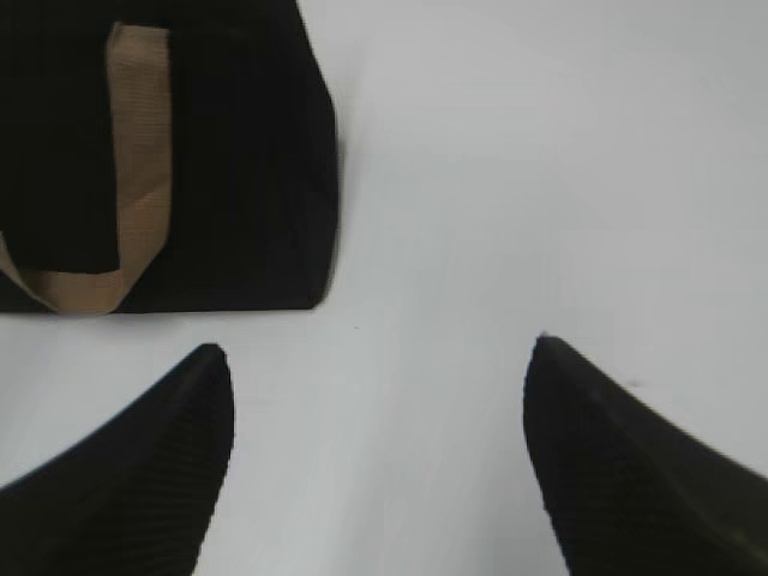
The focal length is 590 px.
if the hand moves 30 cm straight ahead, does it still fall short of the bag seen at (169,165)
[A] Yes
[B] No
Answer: B
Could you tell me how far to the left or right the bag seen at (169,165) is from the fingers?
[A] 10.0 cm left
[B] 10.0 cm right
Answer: A
